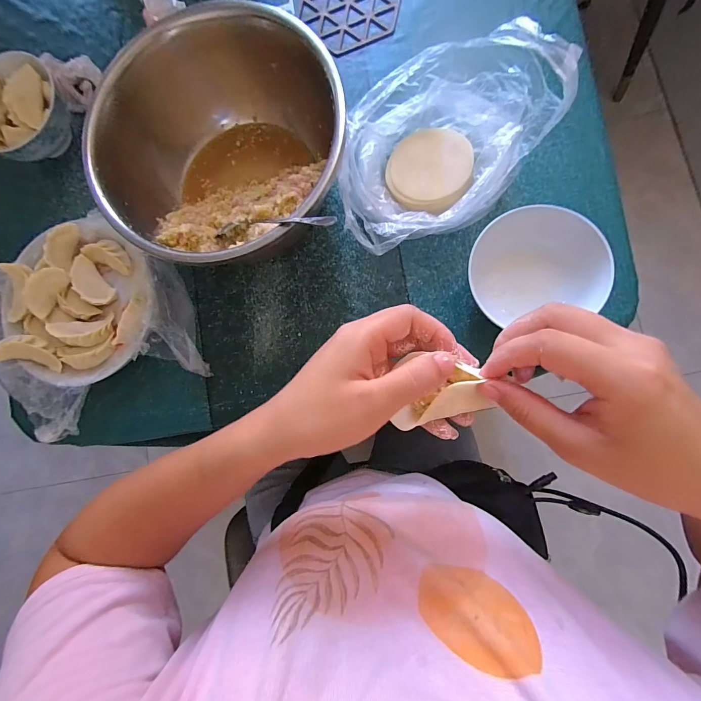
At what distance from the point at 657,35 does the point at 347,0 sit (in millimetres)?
1156

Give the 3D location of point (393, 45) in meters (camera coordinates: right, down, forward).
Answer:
(0.051, -0.374, 0.451)

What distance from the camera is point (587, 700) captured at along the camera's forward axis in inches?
6.64

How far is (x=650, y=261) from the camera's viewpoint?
3.958 ft

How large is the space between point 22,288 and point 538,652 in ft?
1.889

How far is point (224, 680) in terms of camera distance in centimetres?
17.3

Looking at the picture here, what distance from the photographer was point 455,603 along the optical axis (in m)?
0.204

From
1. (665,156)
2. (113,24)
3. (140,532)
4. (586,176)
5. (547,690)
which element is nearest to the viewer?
(547,690)

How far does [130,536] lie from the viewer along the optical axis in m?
0.221

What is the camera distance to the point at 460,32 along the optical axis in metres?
0.443

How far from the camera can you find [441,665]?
0.593 ft

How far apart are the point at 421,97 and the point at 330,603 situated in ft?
1.480

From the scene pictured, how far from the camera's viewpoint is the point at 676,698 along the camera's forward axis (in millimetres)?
175

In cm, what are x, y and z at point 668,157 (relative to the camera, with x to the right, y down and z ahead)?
(96.1, -58.4, 114.2)

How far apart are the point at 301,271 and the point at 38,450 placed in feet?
4.951

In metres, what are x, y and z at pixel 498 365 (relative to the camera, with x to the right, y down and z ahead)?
(0.080, 0.009, 0.198)

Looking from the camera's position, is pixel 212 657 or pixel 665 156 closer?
pixel 212 657

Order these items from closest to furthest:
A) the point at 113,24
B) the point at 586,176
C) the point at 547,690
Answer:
the point at 547,690 → the point at 586,176 → the point at 113,24

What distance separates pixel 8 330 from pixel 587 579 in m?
1.374

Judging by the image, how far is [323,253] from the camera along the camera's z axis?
42.5cm

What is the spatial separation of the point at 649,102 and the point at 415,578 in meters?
1.542

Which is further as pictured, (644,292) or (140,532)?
(644,292)

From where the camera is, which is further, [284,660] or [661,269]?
[661,269]
